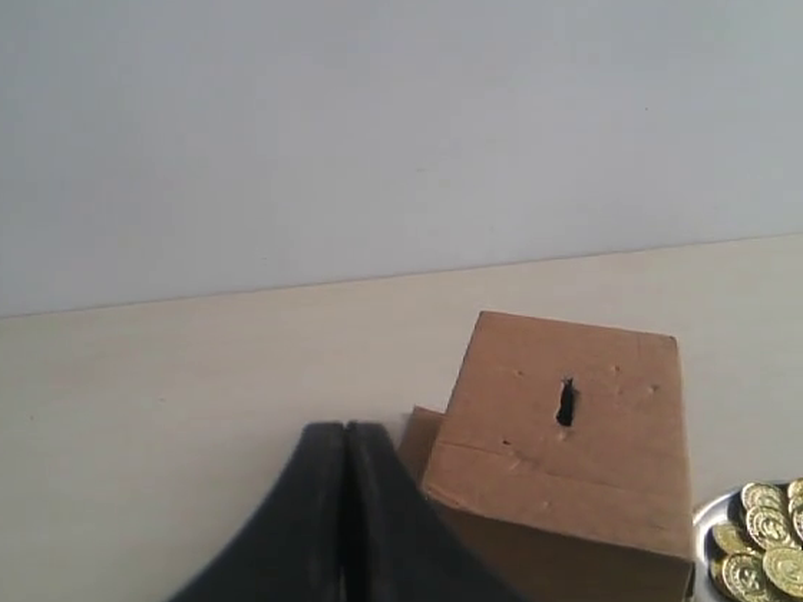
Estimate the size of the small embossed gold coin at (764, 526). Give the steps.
Physical size ≈ 2.8 cm
Edge pixels: (747, 528), (790, 524)
Size in the image = sqrt((790 - 747)^2 + (528 - 524)^2) = 43 px
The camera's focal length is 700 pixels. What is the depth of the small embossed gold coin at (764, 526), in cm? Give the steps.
Depth = focal length * physical size / size in the image = 700 * 2.8 / 43 = 45.6 cm
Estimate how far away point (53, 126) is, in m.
0.656
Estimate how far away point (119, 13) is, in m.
0.602
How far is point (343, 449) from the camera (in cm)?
10.4
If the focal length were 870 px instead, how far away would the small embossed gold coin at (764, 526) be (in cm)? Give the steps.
Depth = focal length * physical size / size in the image = 870 * 2.8 / 43 = 56.7 cm
